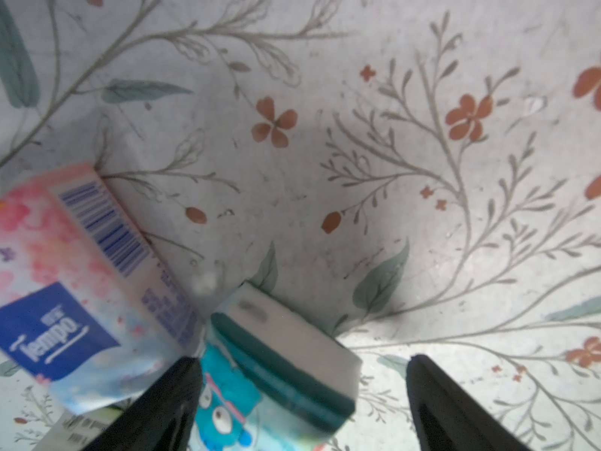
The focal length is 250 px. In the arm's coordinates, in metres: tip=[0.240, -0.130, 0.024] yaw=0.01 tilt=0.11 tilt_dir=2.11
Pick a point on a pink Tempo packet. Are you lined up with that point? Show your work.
Pink Tempo packet: at (56, 279)
Where the gripper would land: (300, 368)
Offset right in the picture ≈ -0.069 m
Offset up in the picture ≈ 0.043 m
Picture right, in the arm's axes = (cos(yaw), sin(yaw)) = (cos(0.01), sin(0.01)) = (1.000, 0.010)
Picture up, in the arm's axes = (-sin(yaw), cos(yaw)) = (-0.010, 1.000)
Move = offset right × picture right + offset up × picture up = -0.069 × (1.000, 0.010) + 0.043 × (-0.010, 1.000) = (-0.069, 0.042) m
New position = tip + move = (0.240, -0.130) + (-0.069, 0.042) = (0.171, -0.088) m
Length of the move = √((-0.069)² + 0.042²) = 0.081 m
Lined up (within 0.02 m)? 0.081 ≥ 0.02, so no
